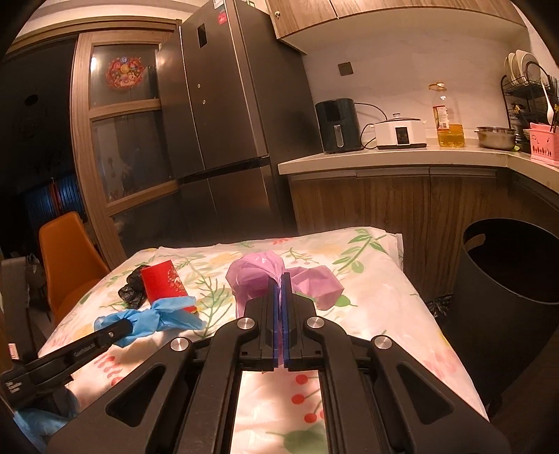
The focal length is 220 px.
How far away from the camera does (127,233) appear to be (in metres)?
1.060

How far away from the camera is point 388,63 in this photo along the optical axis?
0.884 meters

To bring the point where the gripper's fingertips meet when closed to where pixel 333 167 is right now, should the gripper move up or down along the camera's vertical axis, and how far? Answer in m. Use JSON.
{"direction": "up", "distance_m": 0.279}

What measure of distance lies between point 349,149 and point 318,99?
50.1 cm

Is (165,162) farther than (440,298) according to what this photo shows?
Yes

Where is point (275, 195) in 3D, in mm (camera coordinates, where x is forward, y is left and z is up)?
(945, 10, 146)

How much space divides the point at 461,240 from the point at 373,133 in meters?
0.740

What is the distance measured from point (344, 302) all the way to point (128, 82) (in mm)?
1633

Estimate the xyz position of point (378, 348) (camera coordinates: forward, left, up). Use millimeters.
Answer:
(64, -36, -43)

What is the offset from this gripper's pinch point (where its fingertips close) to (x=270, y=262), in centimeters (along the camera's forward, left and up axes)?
(0.5, 0.6, 1.5)

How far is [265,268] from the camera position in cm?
13.1

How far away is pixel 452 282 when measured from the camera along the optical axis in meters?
0.691

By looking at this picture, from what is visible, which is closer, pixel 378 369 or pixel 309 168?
pixel 378 369

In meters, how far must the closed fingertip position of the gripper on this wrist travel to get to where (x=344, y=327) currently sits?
0.152

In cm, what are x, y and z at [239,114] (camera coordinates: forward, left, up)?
(80.7, 16.3, 48.0)

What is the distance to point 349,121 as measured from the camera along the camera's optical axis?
1.010 m

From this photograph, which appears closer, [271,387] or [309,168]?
[271,387]

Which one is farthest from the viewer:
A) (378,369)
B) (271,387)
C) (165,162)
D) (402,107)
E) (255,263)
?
(165,162)

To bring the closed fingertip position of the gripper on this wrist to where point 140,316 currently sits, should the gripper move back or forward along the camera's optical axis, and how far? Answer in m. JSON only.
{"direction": "forward", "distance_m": 0.066}

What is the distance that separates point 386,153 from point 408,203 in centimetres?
20.4

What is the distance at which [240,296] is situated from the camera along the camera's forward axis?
138 mm

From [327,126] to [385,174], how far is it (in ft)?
1.586

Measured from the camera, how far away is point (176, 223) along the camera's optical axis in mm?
1354

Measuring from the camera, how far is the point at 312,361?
6.9 cm

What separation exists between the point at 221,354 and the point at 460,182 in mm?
860

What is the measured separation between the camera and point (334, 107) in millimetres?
1005

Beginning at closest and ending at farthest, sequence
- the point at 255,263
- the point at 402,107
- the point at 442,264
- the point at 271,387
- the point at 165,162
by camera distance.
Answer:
the point at 255,263, the point at 271,387, the point at 442,264, the point at 402,107, the point at 165,162
